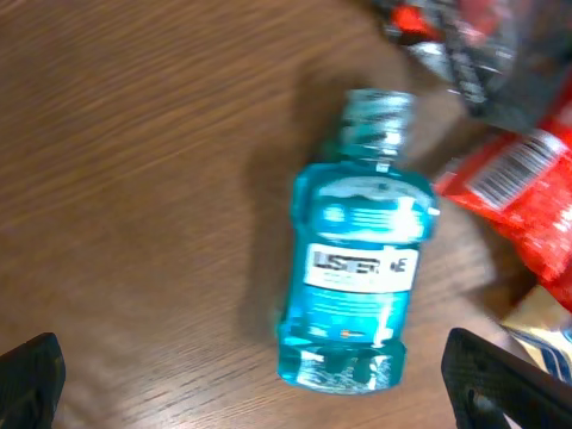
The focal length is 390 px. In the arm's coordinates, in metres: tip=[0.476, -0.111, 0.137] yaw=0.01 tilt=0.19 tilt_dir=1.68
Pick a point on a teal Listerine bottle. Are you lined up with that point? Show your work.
Teal Listerine bottle: at (365, 206)
Where the gripper would land: (258, 208)
Offset right in the picture ≈ 0.053 m
Offset up in the picture ≈ 0.011 m
Picture right, in the arm's axes = (cos(yaw), sin(yaw)) = (cos(0.01), sin(0.01)) = (1.000, 0.010)
Picture up, in the arm's axes = (-sin(yaw), cos(yaw)) = (-0.010, 1.000)
Move = offset right * picture right + offset up * picture up = 0.053 * (1.000, 0.010) + 0.011 * (-0.010, 1.000) = (0.053, 0.012) m
Goal = tip + move = (0.476, -0.111) + (0.053, 0.012) = (0.529, -0.099) m
Distance to move = sqrt(0.053^2 + 0.012^2) = 0.054 m
Lined up (within 0.02 m)? 0.054 >= 0.02, so no
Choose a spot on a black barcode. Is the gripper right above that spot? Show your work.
Black barcode: at (510, 173)
Where the gripper would land: (258, 208)
Offset right in the picture ≈ 0.129 m
Offset up in the picture ≈ 0.028 m
Picture right, in the arm's axes = (cos(yaw), sin(yaw)) = (cos(0.01), sin(0.01)) = (1.000, 0.010)
Picture up, in the arm's axes = (-sin(yaw), cos(yaw)) = (-0.010, 1.000)
Move = offset right * picture right + offset up * picture up = 0.129 * (1.000, 0.010) + 0.028 * (-0.010, 1.000) = (0.129, 0.029) m
Goal = tip + move = (0.476, -0.111) + (0.129, 0.029) = (0.605, -0.082) m
Distance to move = sqrt(0.129^2 + 0.029^2) = 0.132 m
Lined up (within 0.02 m)? 0.132 >= 0.02, so no
